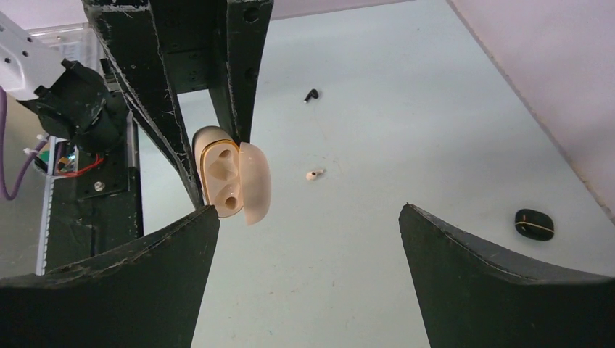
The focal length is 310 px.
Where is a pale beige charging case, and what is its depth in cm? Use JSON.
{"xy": [231, 164], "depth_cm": 17.1}
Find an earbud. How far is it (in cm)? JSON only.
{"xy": [312, 174], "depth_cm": 50.3}
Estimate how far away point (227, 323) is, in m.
0.400
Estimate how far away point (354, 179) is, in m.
0.505
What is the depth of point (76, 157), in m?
0.489
